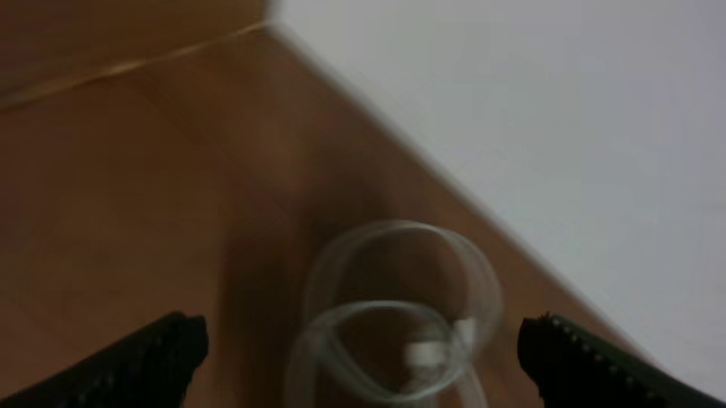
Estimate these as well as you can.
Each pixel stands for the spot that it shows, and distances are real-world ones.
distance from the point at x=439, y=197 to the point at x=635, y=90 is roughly 6.3 in
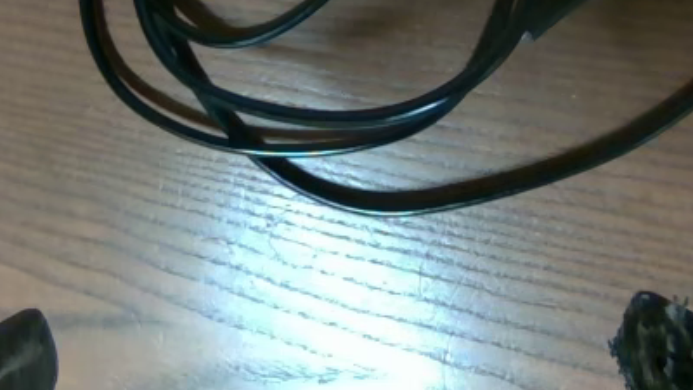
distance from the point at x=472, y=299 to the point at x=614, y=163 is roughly 2.3 in
